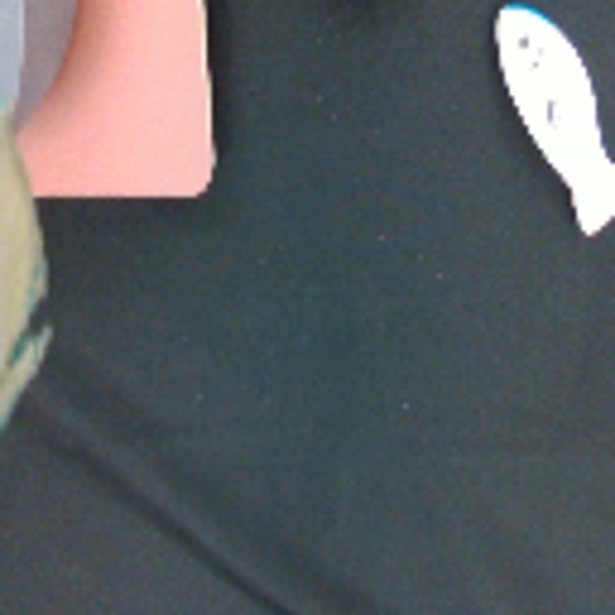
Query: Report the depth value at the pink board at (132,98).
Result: About 27.1 centimeters from the camera.
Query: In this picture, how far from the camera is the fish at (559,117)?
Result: 29.0 centimeters.
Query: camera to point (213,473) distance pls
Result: The depth is 36.1 centimeters.
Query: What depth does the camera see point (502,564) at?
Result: Roughly 39.2 centimeters.
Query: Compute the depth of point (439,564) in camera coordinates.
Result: Roughly 39.0 centimeters from the viewpoint.
